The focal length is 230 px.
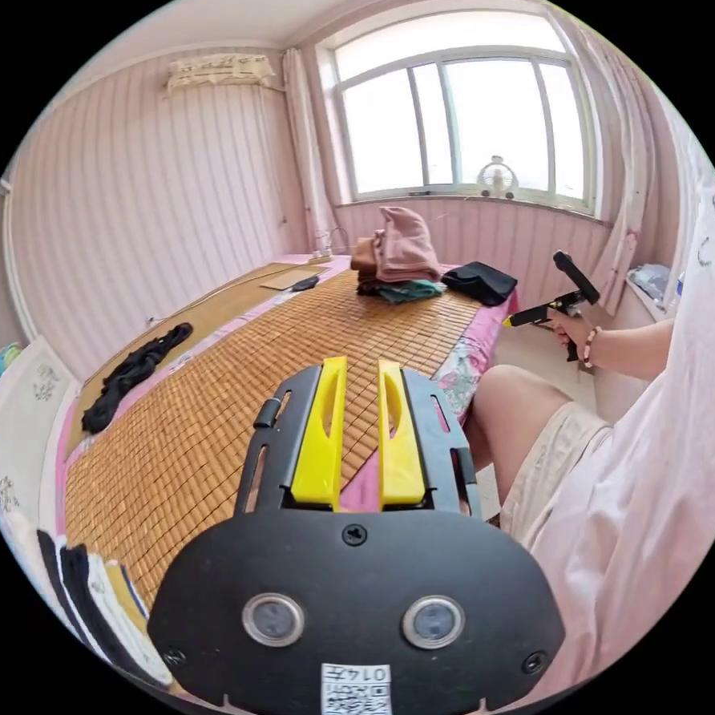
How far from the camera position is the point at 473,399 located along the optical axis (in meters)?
0.567

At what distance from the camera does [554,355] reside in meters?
1.349

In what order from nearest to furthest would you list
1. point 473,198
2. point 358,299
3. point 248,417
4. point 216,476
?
point 216,476 < point 248,417 < point 358,299 < point 473,198

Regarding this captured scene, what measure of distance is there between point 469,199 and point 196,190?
2.305 m

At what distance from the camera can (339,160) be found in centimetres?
183.4

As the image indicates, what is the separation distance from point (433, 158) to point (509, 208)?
845 mm

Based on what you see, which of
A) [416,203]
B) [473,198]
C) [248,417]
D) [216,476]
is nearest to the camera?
[216,476]

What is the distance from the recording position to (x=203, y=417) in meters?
0.603

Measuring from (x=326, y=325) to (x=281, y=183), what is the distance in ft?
7.030

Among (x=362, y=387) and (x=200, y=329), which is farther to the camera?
(x=200, y=329)

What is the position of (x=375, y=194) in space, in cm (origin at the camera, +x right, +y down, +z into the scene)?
(17.5, -167.9, 196.7)

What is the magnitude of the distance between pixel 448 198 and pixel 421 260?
118.5cm

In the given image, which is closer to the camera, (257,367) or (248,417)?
(248,417)

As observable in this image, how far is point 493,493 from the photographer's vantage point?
784 millimetres

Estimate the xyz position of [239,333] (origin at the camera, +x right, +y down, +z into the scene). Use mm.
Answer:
(-567, -112, 995)

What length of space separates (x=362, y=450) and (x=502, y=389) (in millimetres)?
338

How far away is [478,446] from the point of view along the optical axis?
56.1cm

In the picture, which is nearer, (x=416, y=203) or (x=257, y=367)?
(x=257, y=367)

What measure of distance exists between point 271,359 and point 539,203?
2060 mm

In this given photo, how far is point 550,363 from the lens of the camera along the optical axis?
130.9cm

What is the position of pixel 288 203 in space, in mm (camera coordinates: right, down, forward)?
(-778, -1690, 2093)

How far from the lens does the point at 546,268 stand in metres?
1.257

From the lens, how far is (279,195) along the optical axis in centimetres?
197.7
